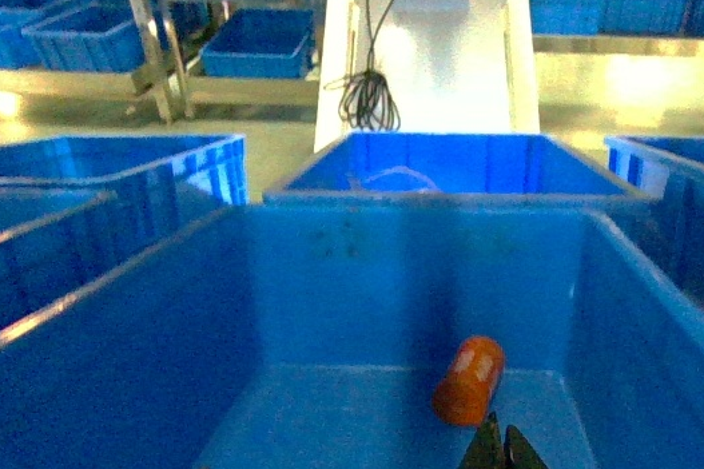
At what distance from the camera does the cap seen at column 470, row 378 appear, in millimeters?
412 mm from the camera.

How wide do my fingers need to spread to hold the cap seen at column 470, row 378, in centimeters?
That'd be about 3.9 cm.

